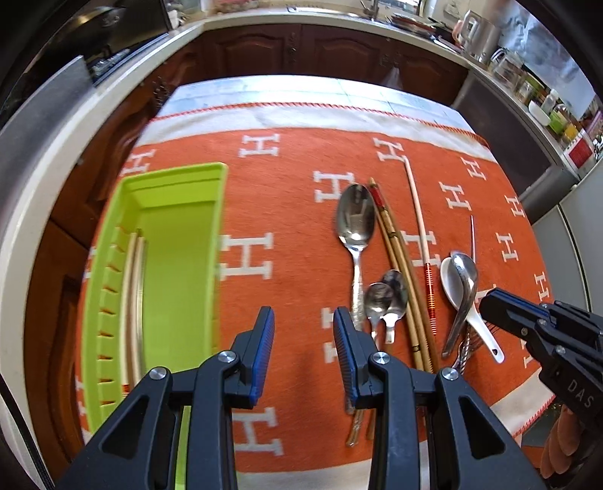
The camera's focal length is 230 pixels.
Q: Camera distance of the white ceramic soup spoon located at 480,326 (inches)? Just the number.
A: 6.6
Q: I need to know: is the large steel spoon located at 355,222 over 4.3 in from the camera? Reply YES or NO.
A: YES
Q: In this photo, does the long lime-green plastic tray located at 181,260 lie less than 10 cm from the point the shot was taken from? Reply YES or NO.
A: NO
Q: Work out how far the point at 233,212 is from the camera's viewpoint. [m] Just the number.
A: 0.220
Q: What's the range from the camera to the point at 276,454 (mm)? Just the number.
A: 135
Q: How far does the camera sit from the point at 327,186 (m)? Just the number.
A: 0.241
